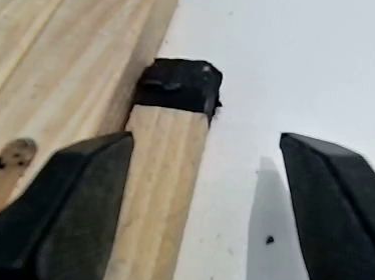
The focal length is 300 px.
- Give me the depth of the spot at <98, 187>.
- 7.6 centimetres
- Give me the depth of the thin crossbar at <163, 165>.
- 10.1 centimetres
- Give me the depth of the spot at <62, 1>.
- 12.5 centimetres
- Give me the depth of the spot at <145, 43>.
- 12.1 centimetres
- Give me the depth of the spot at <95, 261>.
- 7.7 centimetres
